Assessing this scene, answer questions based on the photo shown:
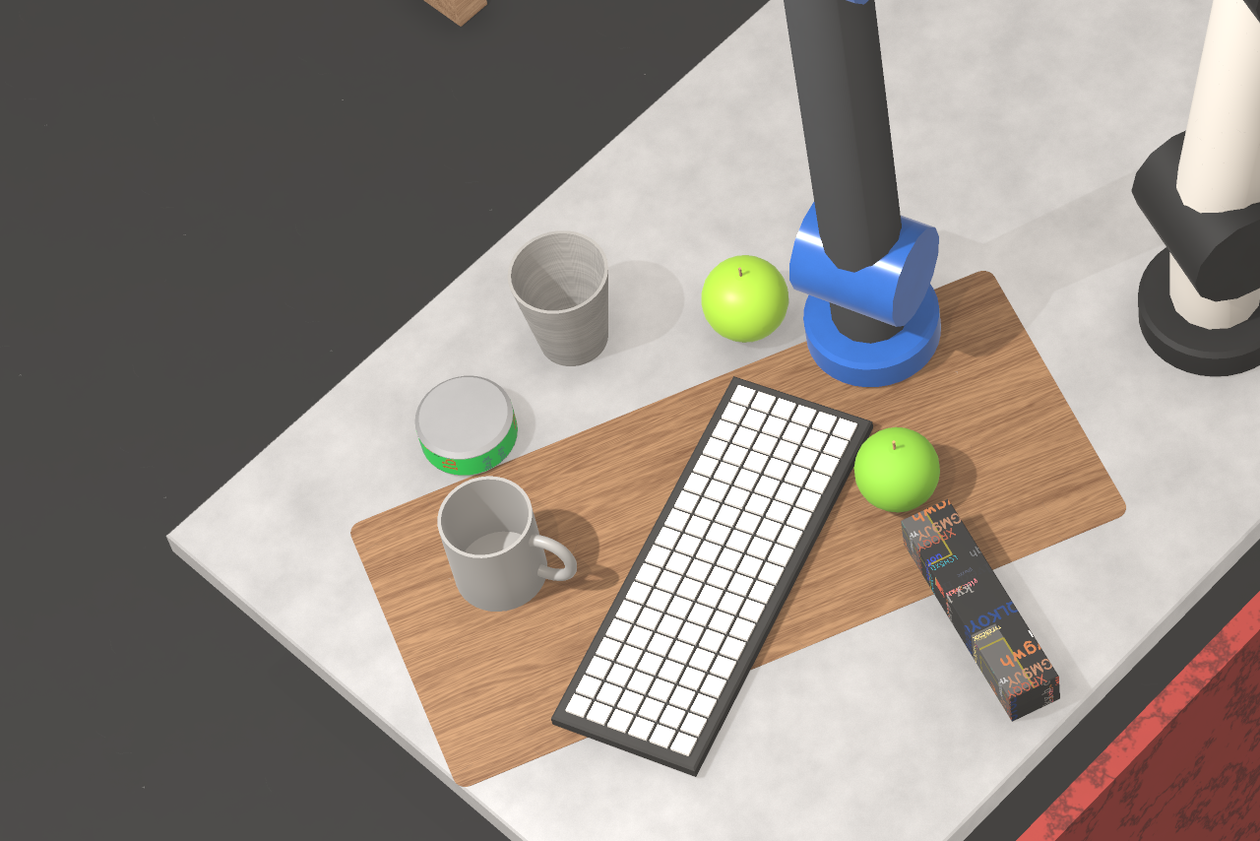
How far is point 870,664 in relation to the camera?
2973mm

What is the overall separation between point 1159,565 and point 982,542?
0.480 feet

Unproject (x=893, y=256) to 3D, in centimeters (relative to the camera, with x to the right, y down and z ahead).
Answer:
(21.7, -13.5, 300.4)

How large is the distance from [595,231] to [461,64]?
1.163m

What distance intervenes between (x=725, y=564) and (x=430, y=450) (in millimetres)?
279

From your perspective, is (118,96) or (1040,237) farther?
(118,96)

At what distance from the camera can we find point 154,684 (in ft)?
12.956

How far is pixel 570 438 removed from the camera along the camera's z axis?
3.130 m

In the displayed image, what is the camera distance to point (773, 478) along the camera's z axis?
10.059 feet

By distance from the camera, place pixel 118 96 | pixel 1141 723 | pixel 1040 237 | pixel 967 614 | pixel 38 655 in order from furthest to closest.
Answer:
pixel 118 96 → pixel 38 655 → pixel 1040 237 → pixel 967 614 → pixel 1141 723

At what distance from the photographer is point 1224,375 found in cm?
307.6

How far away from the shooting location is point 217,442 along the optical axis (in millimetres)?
4113

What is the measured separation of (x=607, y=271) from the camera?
10.169 ft

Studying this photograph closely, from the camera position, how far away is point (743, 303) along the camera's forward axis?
3108 millimetres

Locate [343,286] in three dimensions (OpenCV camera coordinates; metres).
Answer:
(-0.331, -0.155, 4.211)

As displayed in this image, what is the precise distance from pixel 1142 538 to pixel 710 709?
38.7 centimetres

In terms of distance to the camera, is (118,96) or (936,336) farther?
(118,96)
